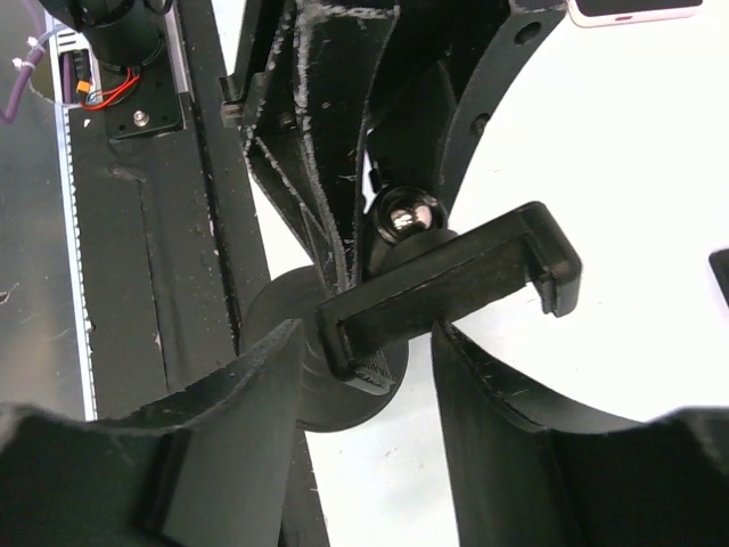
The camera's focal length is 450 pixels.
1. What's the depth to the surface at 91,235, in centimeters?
40.2
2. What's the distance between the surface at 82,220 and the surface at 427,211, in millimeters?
383
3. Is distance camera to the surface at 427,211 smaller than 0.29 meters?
Yep
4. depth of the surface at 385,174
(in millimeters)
168
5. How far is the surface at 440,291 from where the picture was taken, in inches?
5.0
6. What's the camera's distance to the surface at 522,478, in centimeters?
6.2
